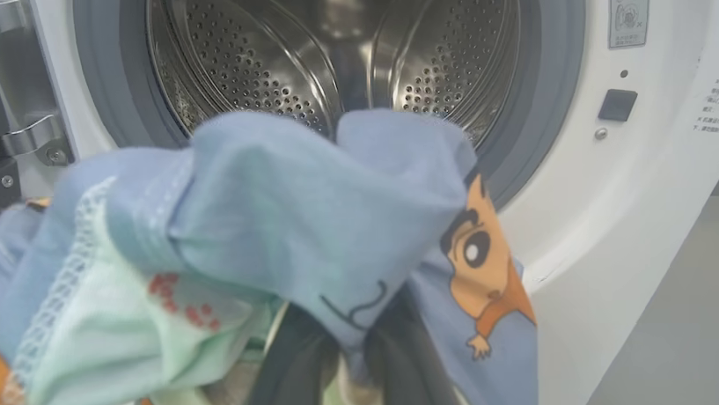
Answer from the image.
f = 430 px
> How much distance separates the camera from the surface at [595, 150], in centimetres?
About 31.1 centimetres.
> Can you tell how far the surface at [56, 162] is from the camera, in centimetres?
About 29.4 centimetres.
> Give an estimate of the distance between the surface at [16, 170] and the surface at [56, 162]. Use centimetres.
About 3.4 centimetres.
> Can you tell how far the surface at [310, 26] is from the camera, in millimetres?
About 550 millimetres.
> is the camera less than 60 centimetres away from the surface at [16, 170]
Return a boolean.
True
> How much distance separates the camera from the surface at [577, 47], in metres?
About 0.269 metres.
